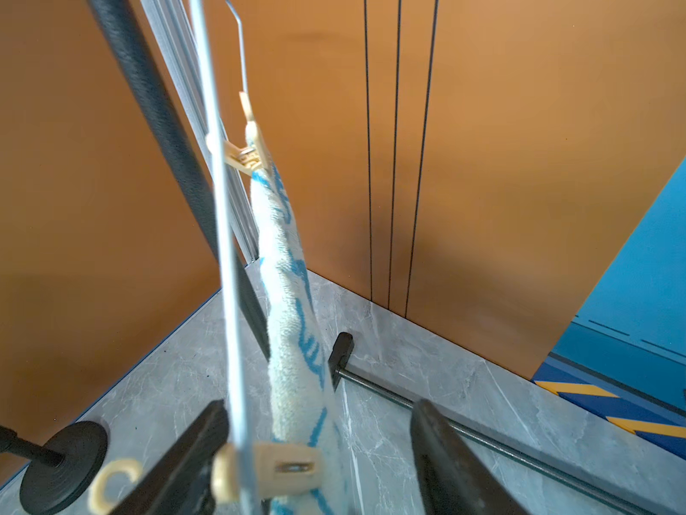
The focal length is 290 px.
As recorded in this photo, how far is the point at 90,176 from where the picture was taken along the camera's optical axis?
0.41m

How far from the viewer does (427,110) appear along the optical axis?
31.7 cm

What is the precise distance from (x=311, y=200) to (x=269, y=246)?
366 mm

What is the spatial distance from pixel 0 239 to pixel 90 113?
200mm

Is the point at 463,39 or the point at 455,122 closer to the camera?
the point at 463,39

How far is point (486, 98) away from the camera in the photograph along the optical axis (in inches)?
11.16

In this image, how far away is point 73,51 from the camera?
0.35 m

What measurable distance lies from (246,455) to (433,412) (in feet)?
0.18

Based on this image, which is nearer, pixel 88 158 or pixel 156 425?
pixel 88 158

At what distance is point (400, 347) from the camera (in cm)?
52.1

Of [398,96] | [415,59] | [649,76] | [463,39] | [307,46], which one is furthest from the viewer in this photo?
[307,46]

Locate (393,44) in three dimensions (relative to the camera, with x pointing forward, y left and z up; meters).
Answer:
(0.296, -0.050, 0.203)

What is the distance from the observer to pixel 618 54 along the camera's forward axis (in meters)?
0.23

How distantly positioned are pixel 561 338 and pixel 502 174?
8.94 inches

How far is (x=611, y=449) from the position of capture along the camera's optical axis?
40.8cm

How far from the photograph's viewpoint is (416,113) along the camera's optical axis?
1.068 feet

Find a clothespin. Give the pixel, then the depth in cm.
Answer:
(272,468), 8.4 cm

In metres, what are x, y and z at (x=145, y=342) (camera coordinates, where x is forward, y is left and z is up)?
(0.564, 0.408, -0.163)
